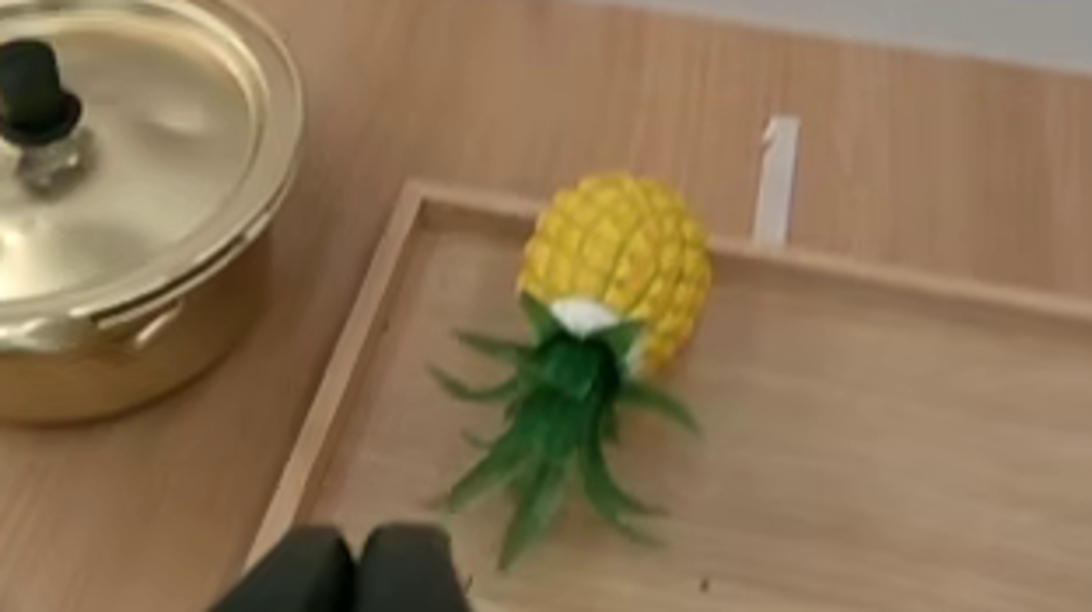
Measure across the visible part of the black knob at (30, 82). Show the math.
Real span: about 3.3 cm
Edge pixels: (22, 41), (42, 144)
Span in the image = sqrt((42 - 22)^2 + (144 - 41)^2) = 105 px
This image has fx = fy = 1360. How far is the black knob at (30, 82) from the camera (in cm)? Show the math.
Distance from the camera = focal length * real span / span in the image = 1360 * 3.3 / 105 = 42.7 cm
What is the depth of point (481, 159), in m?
0.53
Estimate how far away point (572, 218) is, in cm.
42.2
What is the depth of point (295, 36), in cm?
58.2
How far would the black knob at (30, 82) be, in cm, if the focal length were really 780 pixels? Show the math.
Distance from the camera = focal length * real span / span in the image = 780 * 3.3 / 105 = 24.5 cm
